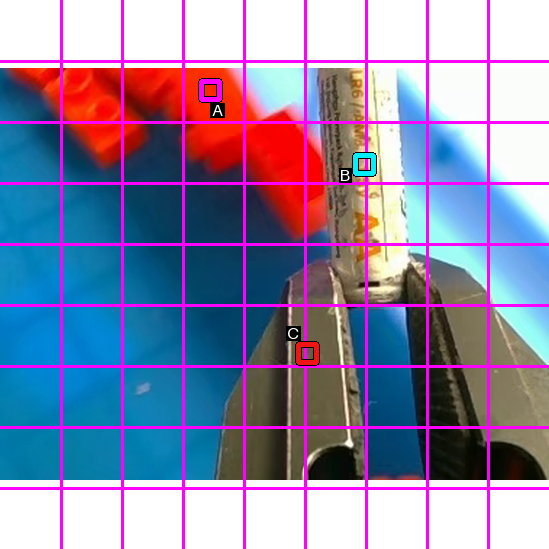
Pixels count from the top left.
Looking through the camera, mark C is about 7.0 centimeters away.
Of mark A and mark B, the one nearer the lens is mark B.
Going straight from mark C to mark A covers 12.5 centimeters.
